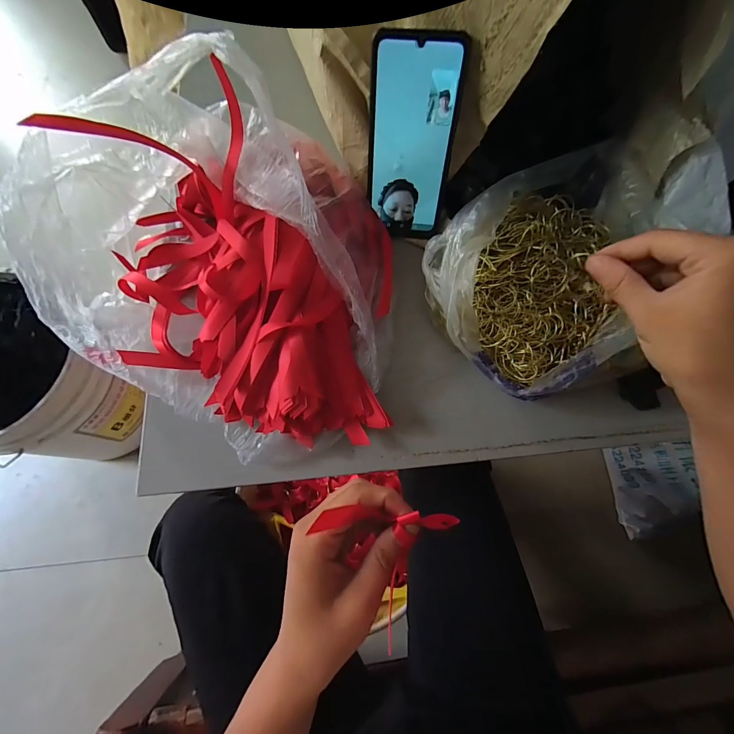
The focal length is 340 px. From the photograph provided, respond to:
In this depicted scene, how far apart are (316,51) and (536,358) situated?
0.34 metres

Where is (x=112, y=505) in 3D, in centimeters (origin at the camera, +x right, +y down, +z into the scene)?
(-62.8, 34.3, 84.9)

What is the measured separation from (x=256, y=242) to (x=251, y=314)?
2.58 inches

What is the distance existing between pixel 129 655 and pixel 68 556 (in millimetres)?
297

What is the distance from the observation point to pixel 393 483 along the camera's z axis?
1.751ft

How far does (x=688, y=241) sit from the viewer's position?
0.20 metres

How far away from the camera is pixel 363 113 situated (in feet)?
1.08

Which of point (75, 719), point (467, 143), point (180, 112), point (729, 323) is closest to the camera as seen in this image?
point (729, 323)

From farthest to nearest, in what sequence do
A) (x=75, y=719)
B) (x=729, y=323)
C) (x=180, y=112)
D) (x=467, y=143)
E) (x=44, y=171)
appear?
(x=75, y=719) → (x=467, y=143) → (x=180, y=112) → (x=44, y=171) → (x=729, y=323)

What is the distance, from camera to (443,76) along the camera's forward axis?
292mm

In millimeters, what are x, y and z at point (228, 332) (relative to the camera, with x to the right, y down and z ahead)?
(-120, -30, 299)

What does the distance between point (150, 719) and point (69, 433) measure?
45.5 centimetres

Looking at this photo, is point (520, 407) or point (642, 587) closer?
point (520, 407)

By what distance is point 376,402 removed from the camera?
315mm

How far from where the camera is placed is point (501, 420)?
34.2cm

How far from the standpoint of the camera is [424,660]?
42.1 cm

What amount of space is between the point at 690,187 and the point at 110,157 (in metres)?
0.50

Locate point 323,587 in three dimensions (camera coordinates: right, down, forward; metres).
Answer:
(-0.024, 0.122, 0.190)

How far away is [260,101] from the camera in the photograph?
24.4cm

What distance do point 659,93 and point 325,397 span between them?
40.9 centimetres

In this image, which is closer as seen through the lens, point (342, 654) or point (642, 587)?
point (342, 654)

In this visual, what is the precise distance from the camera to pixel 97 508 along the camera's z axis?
842mm

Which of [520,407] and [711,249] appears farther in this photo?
[520,407]
